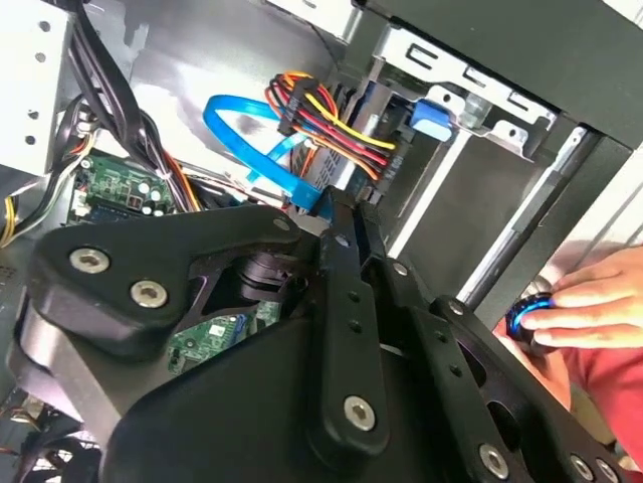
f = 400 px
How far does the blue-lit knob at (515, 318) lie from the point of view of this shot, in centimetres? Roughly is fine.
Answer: 41
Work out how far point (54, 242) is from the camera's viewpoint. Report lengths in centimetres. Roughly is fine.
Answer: 7
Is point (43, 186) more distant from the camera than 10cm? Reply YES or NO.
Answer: YES
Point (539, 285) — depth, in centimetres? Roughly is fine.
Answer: 42
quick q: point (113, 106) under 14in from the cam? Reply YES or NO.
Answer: YES
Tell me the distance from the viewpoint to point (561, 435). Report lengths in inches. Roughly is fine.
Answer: 3
